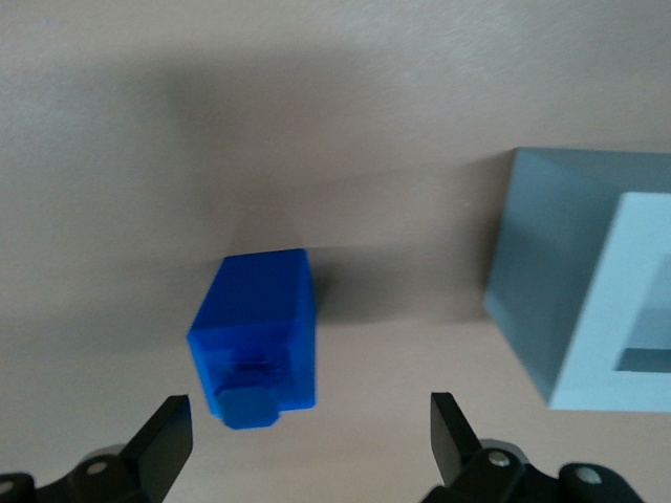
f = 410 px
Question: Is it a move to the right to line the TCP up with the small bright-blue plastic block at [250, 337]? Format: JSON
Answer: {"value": false}

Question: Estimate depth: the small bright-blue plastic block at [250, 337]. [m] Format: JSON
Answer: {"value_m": 0.153}

